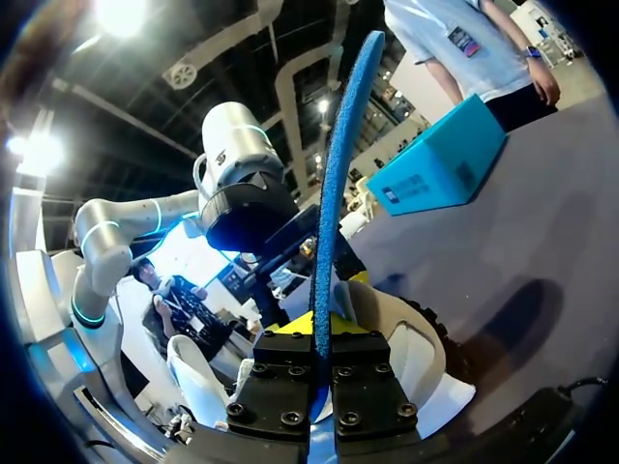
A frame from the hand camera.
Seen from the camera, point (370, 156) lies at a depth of 705.3 cm.
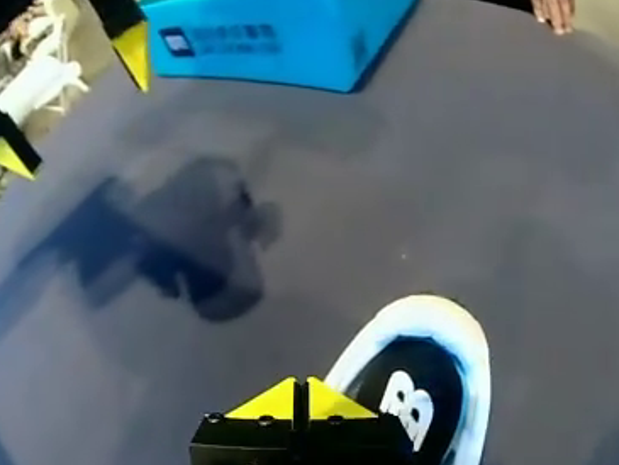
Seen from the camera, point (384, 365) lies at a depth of 16.2 cm.
